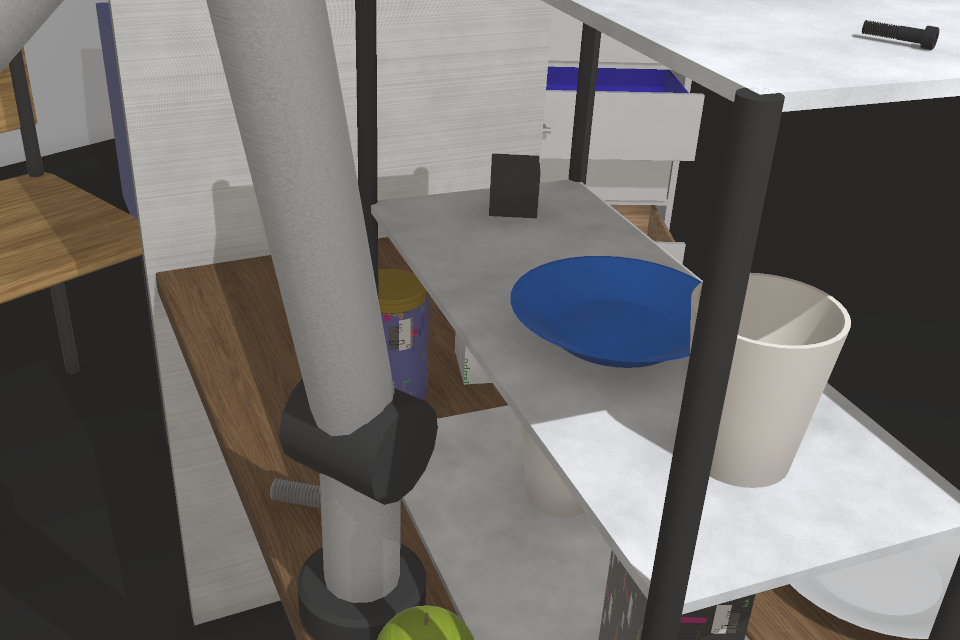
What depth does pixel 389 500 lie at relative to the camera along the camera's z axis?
697mm

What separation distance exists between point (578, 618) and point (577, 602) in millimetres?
17

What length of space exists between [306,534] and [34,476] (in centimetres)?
123.1

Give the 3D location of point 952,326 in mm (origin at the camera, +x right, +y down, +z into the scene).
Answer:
(1208, 17, 2558)

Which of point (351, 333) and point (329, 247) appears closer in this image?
point (329, 247)

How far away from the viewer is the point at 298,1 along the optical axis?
49.1 centimetres

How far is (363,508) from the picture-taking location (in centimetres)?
71.3

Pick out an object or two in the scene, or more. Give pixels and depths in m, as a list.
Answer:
- plate (608, 309): 0.713 m
- bolt (903, 33): 0.415 m

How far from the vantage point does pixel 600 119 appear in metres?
2.04

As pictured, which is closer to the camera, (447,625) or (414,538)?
(447,625)

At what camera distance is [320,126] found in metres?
0.53

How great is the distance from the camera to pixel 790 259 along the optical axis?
2.86 meters

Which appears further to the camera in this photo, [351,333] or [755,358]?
[351,333]

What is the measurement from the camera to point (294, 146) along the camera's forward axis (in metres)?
0.53

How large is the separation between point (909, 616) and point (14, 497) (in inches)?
62.14

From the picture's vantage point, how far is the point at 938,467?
6.679ft

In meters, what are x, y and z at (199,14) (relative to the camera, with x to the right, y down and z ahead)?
(-0.324, -0.353, 1.157)

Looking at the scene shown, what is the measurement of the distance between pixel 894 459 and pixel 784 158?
320.3 centimetres
